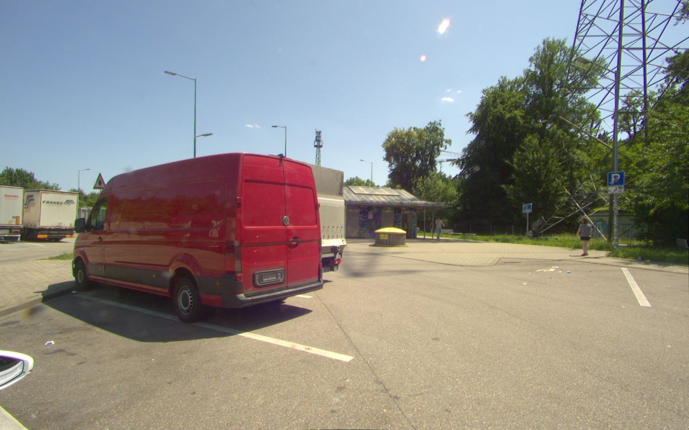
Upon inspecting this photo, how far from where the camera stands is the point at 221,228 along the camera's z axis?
499 cm

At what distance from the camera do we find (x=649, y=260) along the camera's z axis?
13874mm

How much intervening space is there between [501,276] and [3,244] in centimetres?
3021

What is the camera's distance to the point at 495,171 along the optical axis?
50013 mm

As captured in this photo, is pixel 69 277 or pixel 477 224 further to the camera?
pixel 477 224

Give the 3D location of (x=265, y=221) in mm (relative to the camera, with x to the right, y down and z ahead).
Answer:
(-1172, -5, 5206)

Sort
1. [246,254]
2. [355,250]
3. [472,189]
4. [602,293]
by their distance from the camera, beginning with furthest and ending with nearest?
1. [472,189]
2. [355,250]
3. [602,293]
4. [246,254]

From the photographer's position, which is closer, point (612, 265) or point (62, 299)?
point (62, 299)

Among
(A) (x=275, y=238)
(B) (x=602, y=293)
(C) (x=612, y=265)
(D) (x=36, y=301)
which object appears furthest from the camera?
(C) (x=612, y=265)

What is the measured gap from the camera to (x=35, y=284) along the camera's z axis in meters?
8.14

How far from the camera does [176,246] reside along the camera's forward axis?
564 centimetres

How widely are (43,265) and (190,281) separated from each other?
9.45 metres

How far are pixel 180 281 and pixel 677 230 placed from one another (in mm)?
31338

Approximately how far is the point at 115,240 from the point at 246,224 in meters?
3.75

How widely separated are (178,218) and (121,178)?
256 cm

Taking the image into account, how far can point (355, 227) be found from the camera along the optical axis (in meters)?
29.1

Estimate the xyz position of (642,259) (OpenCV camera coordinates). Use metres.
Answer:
(11.81, 1.46, 14.01)

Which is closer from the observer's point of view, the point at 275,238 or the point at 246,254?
the point at 246,254

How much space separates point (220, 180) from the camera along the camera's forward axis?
5.15 m

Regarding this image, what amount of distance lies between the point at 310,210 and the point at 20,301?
219 inches

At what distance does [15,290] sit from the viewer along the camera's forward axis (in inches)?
295

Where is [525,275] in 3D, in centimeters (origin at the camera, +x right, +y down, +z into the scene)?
(534, 153, 1040)

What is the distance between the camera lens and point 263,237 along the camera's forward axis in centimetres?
515
